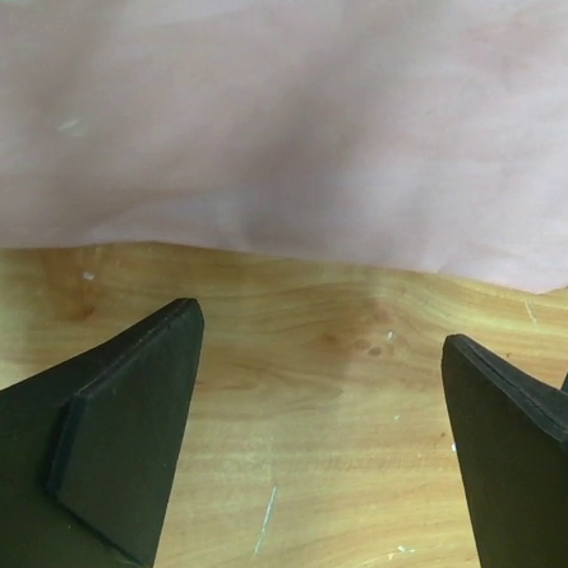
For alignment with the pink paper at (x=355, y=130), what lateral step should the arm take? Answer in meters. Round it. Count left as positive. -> -0.01
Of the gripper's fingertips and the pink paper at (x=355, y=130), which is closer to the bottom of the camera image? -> the gripper's fingertips
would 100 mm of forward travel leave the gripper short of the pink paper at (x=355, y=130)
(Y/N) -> N
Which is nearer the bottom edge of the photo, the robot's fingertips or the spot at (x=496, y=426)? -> the spot at (x=496, y=426)
